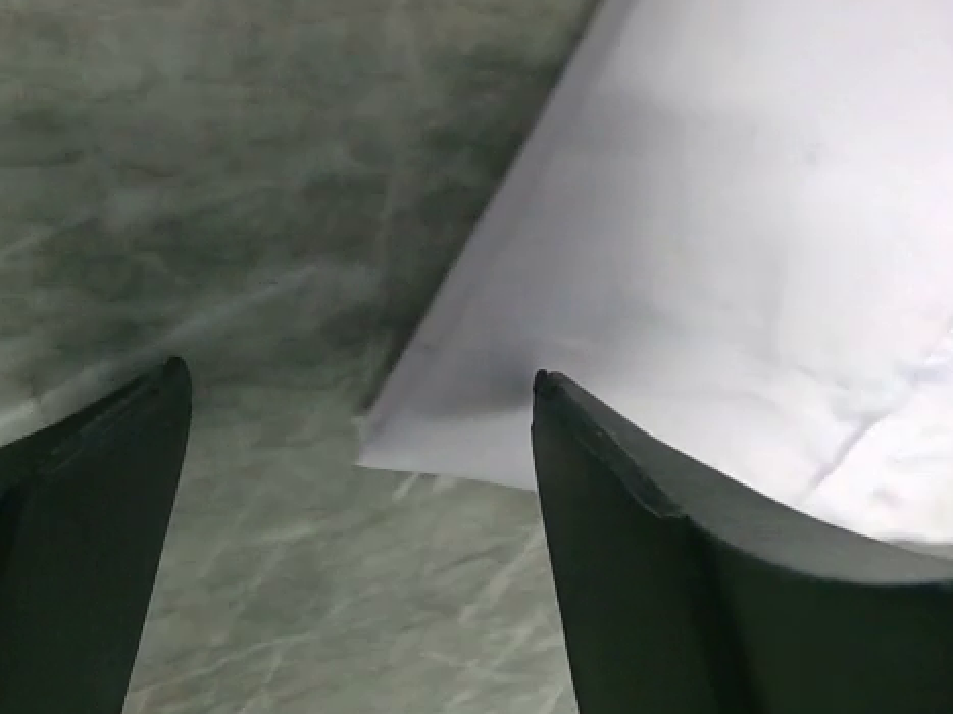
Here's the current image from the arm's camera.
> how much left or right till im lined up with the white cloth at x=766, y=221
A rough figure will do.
9 cm right
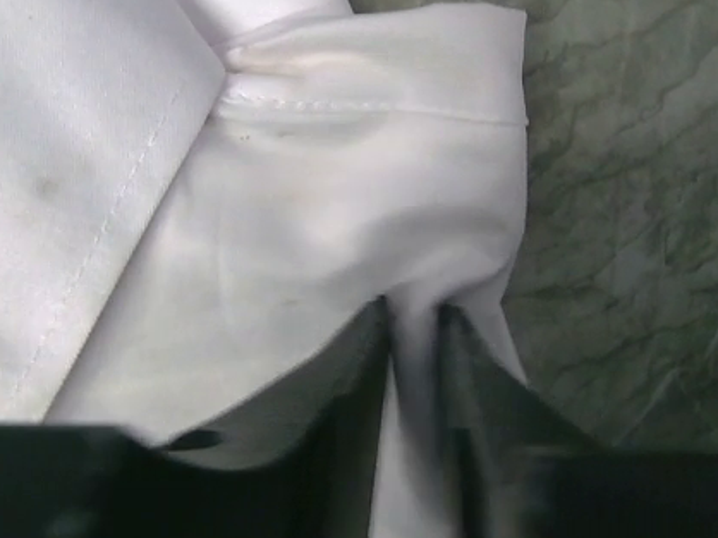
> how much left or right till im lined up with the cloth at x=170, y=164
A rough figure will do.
4 cm left
